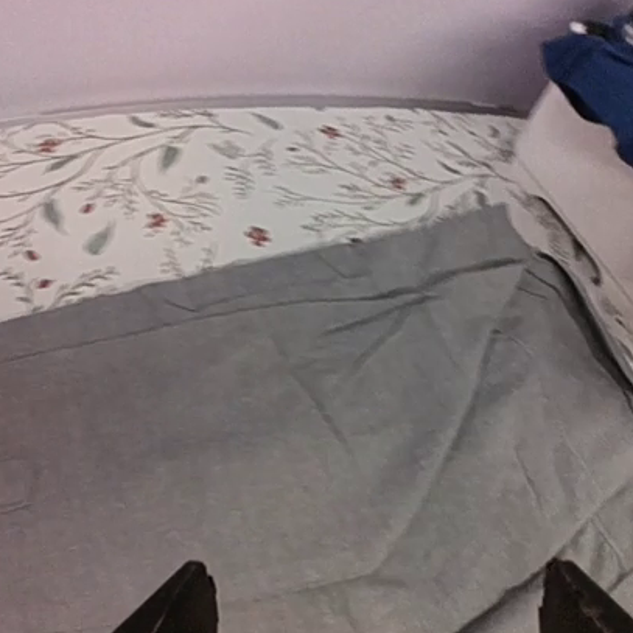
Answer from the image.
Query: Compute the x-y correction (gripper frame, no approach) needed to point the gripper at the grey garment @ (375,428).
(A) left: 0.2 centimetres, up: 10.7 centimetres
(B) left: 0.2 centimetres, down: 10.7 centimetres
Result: B
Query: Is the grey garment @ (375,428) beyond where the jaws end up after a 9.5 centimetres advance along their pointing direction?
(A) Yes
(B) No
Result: A
